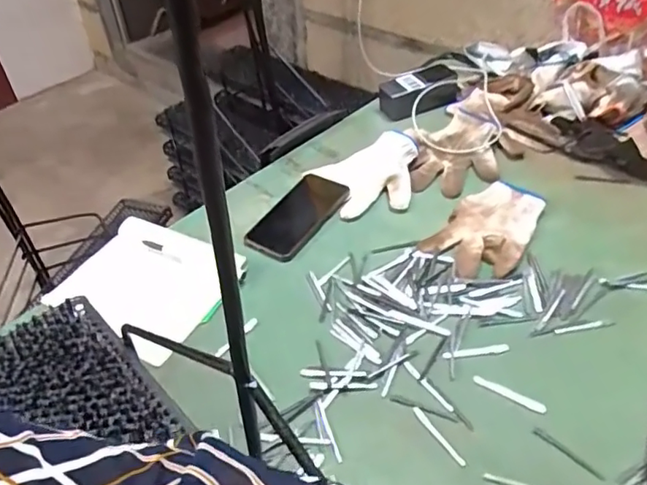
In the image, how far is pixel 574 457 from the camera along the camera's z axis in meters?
0.52

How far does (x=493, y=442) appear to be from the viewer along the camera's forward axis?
52.9 cm

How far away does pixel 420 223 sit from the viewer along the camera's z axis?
751 mm

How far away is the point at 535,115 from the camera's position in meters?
0.90

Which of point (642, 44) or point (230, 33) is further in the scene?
point (230, 33)

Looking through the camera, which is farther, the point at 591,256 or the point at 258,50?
the point at 258,50

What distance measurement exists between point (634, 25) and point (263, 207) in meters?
0.66

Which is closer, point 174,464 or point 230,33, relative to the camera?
point 174,464

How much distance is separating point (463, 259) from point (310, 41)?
0.99 m

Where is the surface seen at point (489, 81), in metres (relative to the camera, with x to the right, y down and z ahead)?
(0.292, -0.285, 0.979)

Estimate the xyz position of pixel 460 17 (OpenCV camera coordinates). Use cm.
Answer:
(27.7, -45.7, 111.7)

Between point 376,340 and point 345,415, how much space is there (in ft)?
0.31

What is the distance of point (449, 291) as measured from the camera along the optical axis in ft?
2.19

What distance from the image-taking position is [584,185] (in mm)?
797

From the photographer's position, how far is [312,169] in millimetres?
853

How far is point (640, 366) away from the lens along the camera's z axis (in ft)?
1.92

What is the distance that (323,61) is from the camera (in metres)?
1.47

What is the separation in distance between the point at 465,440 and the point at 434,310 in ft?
0.51

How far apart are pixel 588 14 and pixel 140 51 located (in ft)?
5.98

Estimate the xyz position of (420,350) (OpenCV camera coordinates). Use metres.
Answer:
(0.103, 0.115, 0.602)

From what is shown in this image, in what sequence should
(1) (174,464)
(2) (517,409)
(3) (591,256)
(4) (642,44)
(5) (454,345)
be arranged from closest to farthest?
(1) (174,464) → (2) (517,409) → (5) (454,345) → (3) (591,256) → (4) (642,44)

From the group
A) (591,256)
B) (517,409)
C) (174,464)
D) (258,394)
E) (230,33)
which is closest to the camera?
(174,464)

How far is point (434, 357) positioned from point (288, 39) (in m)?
1.17
